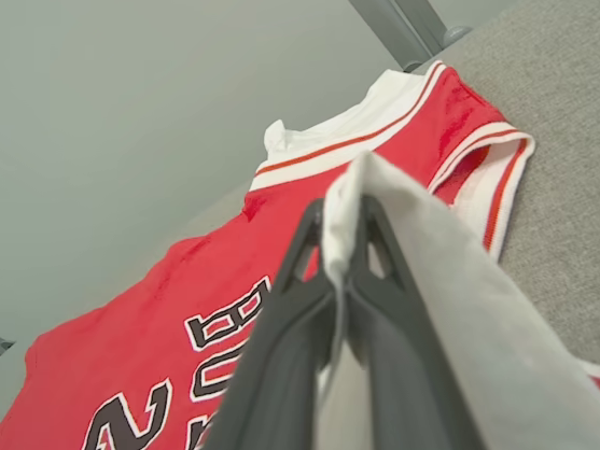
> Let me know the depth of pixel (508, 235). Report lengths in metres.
0.202 metres.
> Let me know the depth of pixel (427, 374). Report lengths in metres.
0.068 metres.
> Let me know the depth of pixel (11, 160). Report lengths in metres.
0.801 metres.
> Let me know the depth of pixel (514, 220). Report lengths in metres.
0.205 metres.
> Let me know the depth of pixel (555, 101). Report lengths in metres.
0.230 metres.
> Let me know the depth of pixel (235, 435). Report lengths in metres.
0.064 metres.
